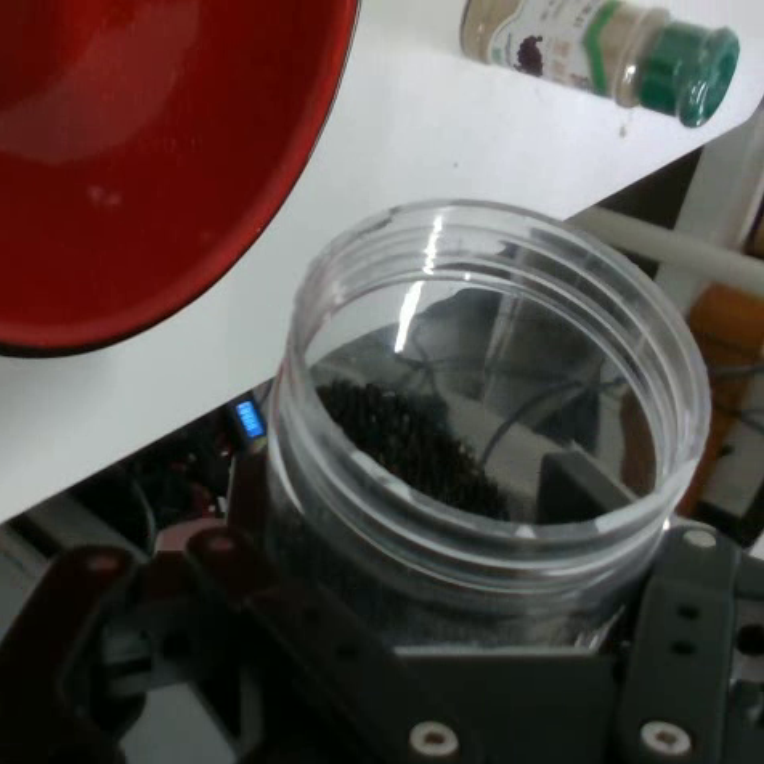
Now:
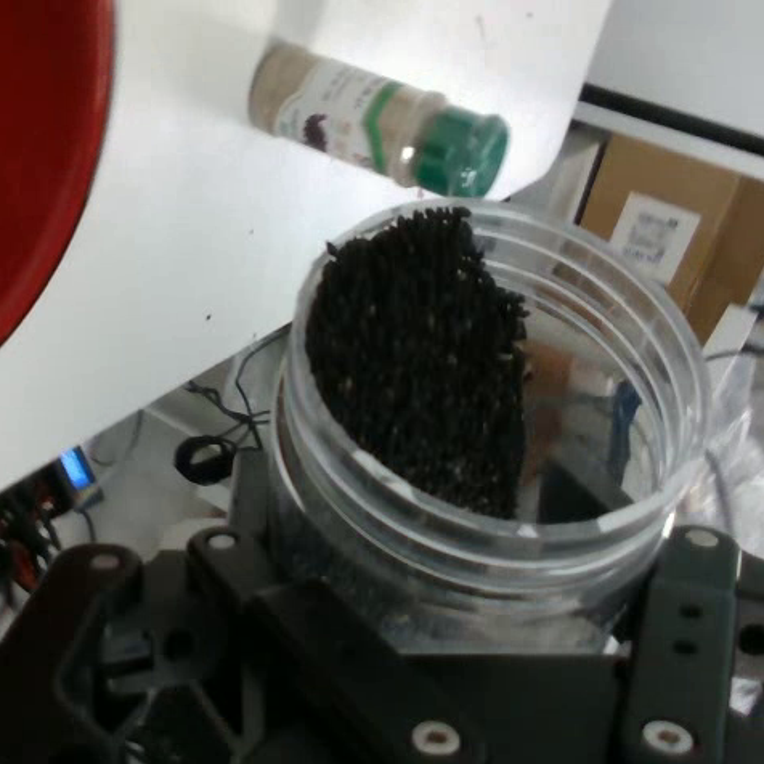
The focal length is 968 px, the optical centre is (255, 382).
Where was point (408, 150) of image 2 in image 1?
[631, 68]
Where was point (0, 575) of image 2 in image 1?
[181, 515]
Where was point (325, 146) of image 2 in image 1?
[540, 69]
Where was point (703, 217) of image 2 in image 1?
out of view
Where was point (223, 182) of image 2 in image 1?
[431, 111]
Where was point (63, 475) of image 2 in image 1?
[239, 425]
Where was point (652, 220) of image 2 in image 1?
out of view
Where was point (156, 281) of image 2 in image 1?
[362, 210]
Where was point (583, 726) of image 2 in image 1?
on the gripper
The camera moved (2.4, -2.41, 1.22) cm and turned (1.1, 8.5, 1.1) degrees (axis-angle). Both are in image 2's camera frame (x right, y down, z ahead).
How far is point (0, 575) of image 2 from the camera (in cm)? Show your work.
Match in image 1: (181, 515)
Lens distortion: small
With the camera's turn undone = (181, 515) rotated by (-1.1, -8.5, -1.1) degrees = (36, 540)
Parallax in x = 36 − 0 = 36 px
Pixels from centre = 36 − 255 = -219 px
Depth = (focal length × move right − pixels from centre × move ahead) ÷ parallax = (968 × 2.4 − (-219) × 1.22) ÷ 36 = (2323.2 − (-267.18)) ÷ 36 = 2590.38 ÷ 36 = 72.0 cm
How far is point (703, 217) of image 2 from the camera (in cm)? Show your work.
Match in image 1: out of view, so can't triangulate
Depth by eye ≈ 128.3 cm
